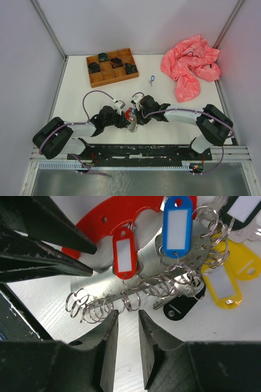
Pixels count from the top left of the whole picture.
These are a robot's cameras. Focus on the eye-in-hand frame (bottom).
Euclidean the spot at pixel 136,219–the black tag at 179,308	3.5 inches
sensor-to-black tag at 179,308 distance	5.8 inches
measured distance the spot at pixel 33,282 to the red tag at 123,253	5.0 inches
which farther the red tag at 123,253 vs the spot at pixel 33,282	the spot at pixel 33,282
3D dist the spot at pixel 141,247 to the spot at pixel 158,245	0.7 inches
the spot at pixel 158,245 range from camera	5.3 inches
